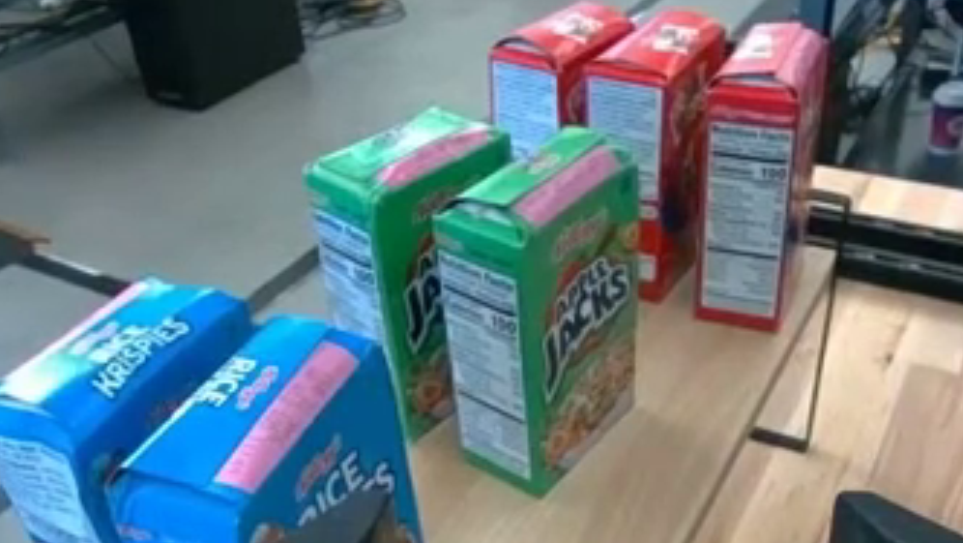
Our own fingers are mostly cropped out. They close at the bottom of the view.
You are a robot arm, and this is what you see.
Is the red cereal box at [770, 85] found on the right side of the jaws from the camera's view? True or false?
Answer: true
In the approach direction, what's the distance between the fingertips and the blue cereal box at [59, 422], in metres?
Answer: approx. 0.12 m
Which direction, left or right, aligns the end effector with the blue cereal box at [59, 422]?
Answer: left
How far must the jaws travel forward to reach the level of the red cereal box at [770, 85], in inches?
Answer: approx. 12 in
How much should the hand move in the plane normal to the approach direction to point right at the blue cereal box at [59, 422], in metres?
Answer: 0.13 m to the left, then 0.04 m down
